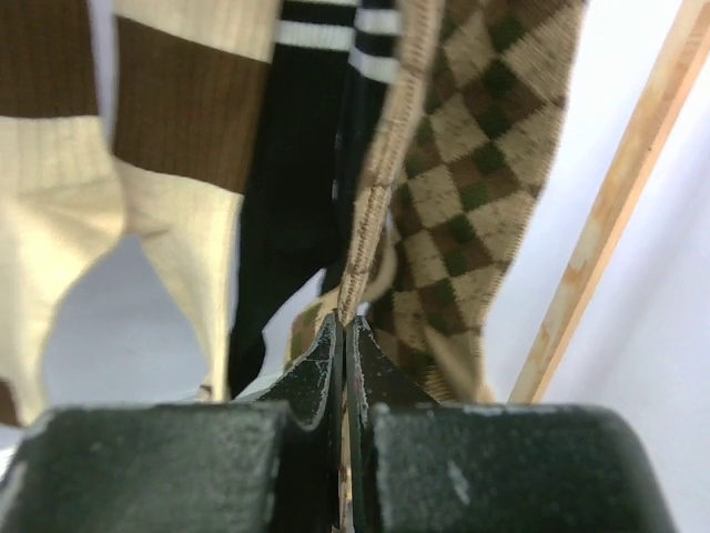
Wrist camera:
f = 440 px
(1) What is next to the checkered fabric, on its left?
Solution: The black striped fabric
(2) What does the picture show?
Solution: A dark gripper is closed on knitted fabric that looks like socks, with more knitted pieces and a wooden strip against a pale background.
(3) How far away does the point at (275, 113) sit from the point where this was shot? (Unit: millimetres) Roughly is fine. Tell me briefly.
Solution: Maybe 209 mm.
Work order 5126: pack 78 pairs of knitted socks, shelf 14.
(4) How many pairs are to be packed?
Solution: The work order says to pack 78 pairs.
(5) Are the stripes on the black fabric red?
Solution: No, the stripes on the black fabric are white.
